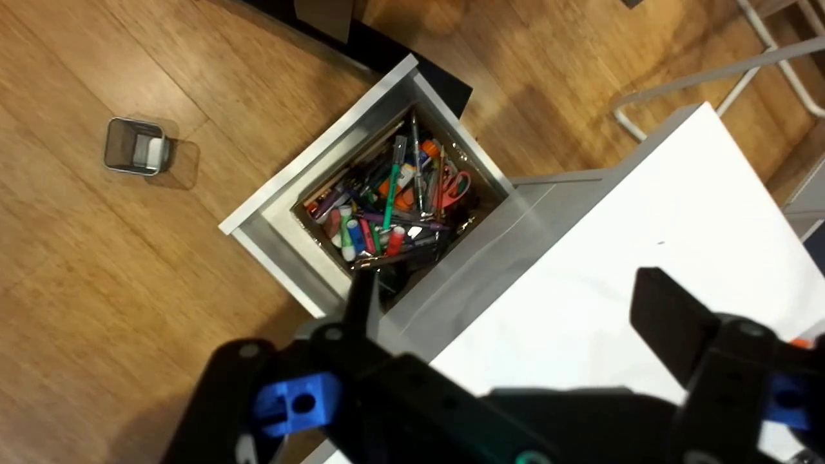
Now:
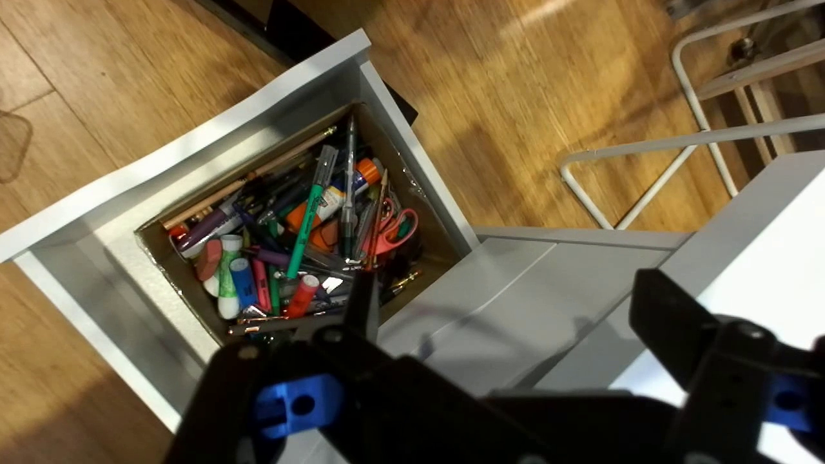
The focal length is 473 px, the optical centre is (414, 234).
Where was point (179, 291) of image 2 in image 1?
[320, 246]
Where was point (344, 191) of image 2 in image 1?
[414, 165]
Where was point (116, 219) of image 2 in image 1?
[273, 204]
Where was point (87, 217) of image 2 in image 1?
[261, 205]
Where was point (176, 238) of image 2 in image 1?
[311, 212]
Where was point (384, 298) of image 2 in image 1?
[452, 237]
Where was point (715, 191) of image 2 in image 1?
[788, 108]
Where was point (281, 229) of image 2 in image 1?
[375, 197]
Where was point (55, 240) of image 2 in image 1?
[248, 220]
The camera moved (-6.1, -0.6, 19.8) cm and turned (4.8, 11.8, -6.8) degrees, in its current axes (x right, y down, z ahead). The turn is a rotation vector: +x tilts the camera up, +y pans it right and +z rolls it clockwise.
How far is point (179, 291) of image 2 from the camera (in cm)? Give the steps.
In image 1: (320, 246)
Lens distortion: small
Without the rotation = (320, 246) rotated by (-4.8, -11.8, 6.8) degrees = (209, 270)
Parallax in x = 209 − 179 = 30 px
Pixels from centre = 209 − 414 = -205 px
Depth = (focal length × move right − pixels from centre × move ahead) ÷ parallax = (473 × (-6.1) − (-205) × 19.8) ÷ 30 = (-2885.3 − (-4059)) ÷ 30 = 1173.7 ÷ 30 = 39.1 cm
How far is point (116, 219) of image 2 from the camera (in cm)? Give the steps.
In image 1: (273, 204)
Lens distortion: small
Without the rotation = (273, 204) rotated by (-4.8, -11.8, 6.8) degrees = (162, 219)
Parallax in x = 162 − 116 = 46 px
Pixels from centre = 162 − 414 = -252 px
Depth = (focal length × move right − pixels from centre × move ahead) ÷ parallax = (473 × (-6.1) − (-252) × 19.8) ÷ 46 = (-2885.3 − (-4989.6)) ÷ 46 = 2104.3 ÷ 46 = 45.7 cm
